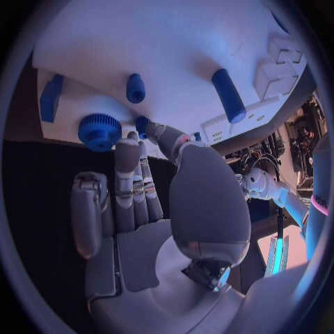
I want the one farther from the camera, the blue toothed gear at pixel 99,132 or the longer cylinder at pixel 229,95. blue toothed gear
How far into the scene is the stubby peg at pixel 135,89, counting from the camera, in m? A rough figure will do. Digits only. 0.05
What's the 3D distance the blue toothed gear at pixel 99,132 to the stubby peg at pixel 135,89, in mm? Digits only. 76
